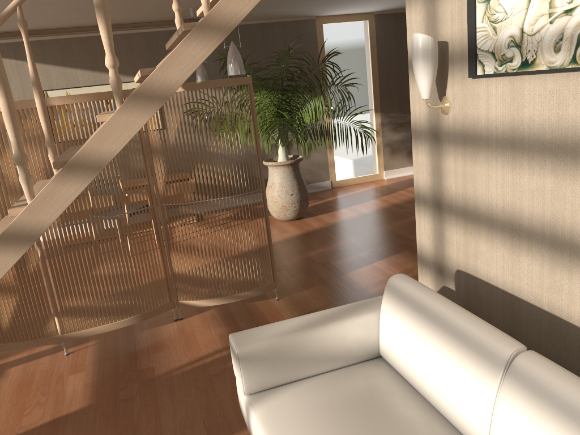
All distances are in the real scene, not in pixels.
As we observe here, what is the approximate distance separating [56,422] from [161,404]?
54 cm

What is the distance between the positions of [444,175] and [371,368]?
0.94 meters

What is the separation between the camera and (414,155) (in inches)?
101

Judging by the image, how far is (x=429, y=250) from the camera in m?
2.58

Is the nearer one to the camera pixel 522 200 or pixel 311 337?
pixel 522 200

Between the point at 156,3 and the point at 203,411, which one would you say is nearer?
the point at 203,411

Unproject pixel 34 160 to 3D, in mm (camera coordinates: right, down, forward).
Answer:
(-1535, -342, 3015)

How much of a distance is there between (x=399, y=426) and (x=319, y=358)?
468 millimetres

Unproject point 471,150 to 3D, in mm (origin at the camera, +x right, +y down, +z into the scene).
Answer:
(768, -282, 2125)

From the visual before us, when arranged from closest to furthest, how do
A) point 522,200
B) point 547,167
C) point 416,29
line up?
point 547,167, point 522,200, point 416,29

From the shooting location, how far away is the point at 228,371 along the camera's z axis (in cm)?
291

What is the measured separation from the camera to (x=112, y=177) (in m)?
3.22

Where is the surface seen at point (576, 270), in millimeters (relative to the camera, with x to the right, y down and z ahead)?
(978, 181, 1716)

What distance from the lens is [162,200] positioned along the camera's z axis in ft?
11.3

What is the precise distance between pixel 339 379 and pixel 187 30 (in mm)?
1607

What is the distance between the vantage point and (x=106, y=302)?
11.0 feet

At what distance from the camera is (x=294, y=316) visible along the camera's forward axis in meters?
3.51

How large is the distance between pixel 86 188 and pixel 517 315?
253cm

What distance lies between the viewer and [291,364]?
2.05m

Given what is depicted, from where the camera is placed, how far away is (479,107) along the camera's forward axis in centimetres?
203

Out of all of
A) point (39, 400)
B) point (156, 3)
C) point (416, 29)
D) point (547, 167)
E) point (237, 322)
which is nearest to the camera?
point (547, 167)

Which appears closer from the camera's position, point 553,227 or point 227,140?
point 553,227

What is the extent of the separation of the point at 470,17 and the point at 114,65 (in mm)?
1433
